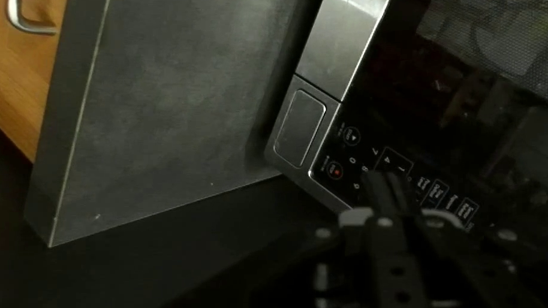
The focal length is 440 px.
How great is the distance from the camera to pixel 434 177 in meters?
0.349

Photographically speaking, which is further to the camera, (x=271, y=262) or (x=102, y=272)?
(x=102, y=272)

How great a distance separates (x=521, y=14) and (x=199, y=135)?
0.276m

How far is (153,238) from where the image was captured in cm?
40.3

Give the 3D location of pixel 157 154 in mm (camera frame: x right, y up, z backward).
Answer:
(-97, 0, -378)

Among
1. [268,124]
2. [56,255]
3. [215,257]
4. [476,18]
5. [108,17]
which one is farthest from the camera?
[268,124]

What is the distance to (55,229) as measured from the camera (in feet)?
1.120

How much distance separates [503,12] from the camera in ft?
0.991

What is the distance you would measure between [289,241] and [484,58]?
267mm

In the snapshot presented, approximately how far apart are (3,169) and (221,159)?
192 mm

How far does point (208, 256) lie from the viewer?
1.358 ft

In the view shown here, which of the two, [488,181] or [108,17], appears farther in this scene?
[488,181]

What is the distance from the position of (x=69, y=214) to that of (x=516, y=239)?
1.044 feet

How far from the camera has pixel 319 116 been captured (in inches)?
16.13

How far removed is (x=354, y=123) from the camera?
39.0cm

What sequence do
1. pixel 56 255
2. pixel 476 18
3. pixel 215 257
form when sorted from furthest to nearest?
pixel 215 257 > pixel 56 255 > pixel 476 18

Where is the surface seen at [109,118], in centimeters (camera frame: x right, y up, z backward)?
(-11.4, 2.4, -31.6)

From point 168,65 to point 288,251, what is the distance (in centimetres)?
24.8

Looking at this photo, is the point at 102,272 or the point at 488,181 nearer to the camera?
the point at 488,181

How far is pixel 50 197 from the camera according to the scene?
33.3 cm

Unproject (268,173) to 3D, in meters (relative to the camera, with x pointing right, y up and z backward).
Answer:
(-0.006, -0.025, -0.560)

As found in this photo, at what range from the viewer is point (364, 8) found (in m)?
0.363

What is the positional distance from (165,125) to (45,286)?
14.5 cm
